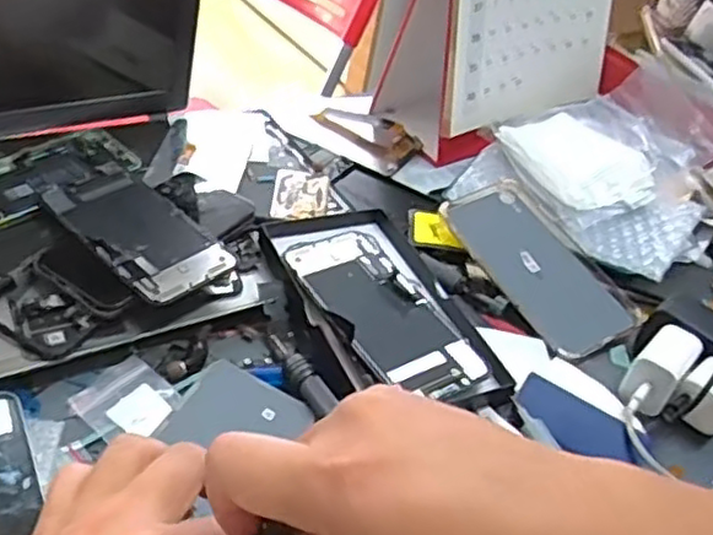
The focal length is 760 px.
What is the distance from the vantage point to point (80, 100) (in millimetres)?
625

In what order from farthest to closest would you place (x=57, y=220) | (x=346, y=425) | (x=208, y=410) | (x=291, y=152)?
(x=291, y=152) > (x=57, y=220) > (x=208, y=410) > (x=346, y=425)

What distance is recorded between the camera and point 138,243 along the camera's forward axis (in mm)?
484

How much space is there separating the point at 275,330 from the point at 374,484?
0.878 feet

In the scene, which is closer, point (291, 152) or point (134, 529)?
point (134, 529)

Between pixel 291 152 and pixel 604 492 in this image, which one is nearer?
pixel 604 492

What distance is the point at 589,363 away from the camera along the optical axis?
536 mm

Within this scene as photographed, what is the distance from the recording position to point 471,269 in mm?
562

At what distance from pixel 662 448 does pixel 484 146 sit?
30.4cm

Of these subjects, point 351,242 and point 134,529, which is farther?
point 351,242

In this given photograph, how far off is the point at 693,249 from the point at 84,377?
46.3cm

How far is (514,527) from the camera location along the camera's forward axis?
9.41 inches

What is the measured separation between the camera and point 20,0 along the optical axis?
0.652 meters

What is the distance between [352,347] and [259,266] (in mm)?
99

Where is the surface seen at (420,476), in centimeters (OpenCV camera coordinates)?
(1.9, 6.5, 24.0)

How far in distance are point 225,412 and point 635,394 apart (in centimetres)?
25.6

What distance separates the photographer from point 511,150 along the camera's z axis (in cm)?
65.8

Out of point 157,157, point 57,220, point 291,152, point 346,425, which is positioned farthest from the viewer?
point 291,152

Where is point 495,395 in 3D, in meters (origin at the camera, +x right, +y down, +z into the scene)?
(0.083, 0.079, 0.480)

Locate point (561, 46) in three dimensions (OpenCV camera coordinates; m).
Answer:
(0.187, -0.206, 0.742)

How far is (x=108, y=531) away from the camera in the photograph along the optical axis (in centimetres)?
26.9

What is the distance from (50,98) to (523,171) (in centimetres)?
41.3

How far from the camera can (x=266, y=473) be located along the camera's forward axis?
248 millimetres
